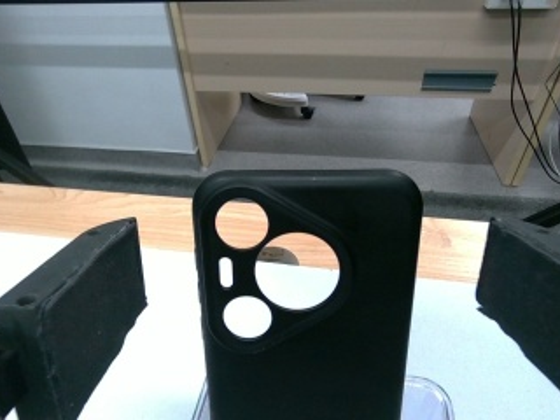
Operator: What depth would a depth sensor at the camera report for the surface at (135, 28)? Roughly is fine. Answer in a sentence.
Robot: The range from the camera to the surface at (135, 28) is 1227 millimetres.
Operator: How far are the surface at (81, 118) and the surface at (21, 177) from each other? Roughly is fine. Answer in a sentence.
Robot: A string stretched from the surface at (81, 118) to the surface at (21, 177) would measure 316 millimetres.
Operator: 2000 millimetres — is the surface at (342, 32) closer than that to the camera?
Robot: Yes.
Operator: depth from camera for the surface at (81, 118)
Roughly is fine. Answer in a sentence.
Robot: The distance from the camera to the surface at (81, 118) is 1486 millimetres.
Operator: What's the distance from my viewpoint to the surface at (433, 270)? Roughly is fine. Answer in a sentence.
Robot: The surface at (433, 270) has a depth from the camera of 317 millimetres.
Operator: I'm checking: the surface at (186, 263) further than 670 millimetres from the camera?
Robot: No.
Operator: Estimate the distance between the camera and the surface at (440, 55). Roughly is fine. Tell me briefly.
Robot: The surface at (440, 55) sits 1155 millimetres from the camera.
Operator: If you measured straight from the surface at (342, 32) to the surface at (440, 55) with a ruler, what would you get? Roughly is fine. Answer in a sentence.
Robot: The real-world distance between the surface at (342, 32) and the surface at (440, 55) is approximately 306 millimetres.
